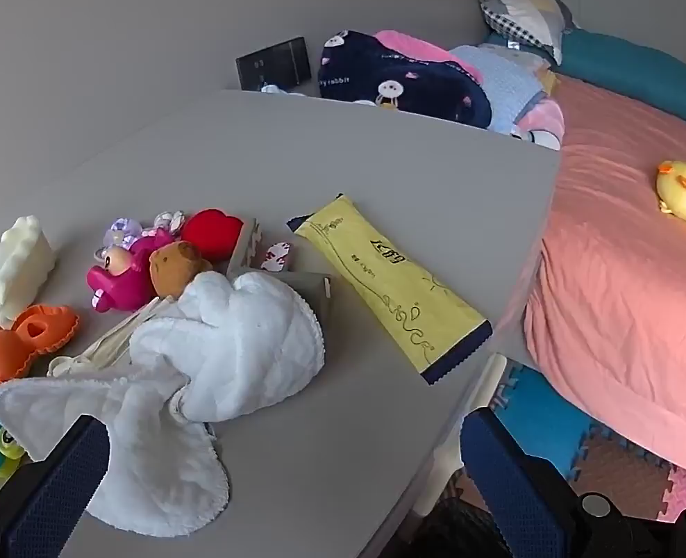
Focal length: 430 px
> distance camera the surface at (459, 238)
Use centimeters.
28.8
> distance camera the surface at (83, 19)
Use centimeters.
37.1
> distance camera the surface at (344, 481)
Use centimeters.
16.9
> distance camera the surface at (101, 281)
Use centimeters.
22.5
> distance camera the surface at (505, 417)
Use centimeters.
97.1
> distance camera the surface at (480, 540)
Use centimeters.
60.9
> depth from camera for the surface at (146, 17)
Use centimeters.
44.1
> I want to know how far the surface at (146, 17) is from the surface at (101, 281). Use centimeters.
42.4
